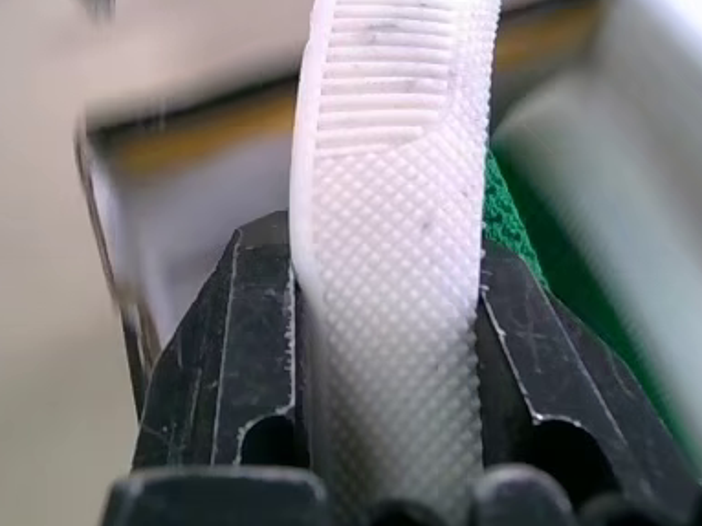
10 centimetres — is the point at column 363, row 191 closer than that to the camera? Reply YES or NO.
YES
What depth would a depth sensor at the camera report for the point at column 228, row 297? Reply in plain English.
I'd estimate 6.9 centimetres.
Tell me the distance between the point at column 228, row 297 and the point at column 495, row 440. Reply in plain English.
They're about 2.8 centimetres apart.
Work out how far the point at column 451, row 180 is from the camera's viewpoint. Reply in plain English.
That's 7.6 centimetres.
Is the point at column 578, row 427 at less than 9 centimetres from the camera? Reply YES or NO.
YES
What's the distance to the point at column 495, row 440 from the camera position? Reply in plain English.
That's 6.8 centimetres.
For the log: distance between the point at column 451, row 180 and the point at column 363, row 191? Reply in plain English.
Estimated: 0.9 centimetres.
How far off is the point at column 420, row 356 from whoever took this picture? Reply in plain English.
Its depth is about 7.2 centimetres.
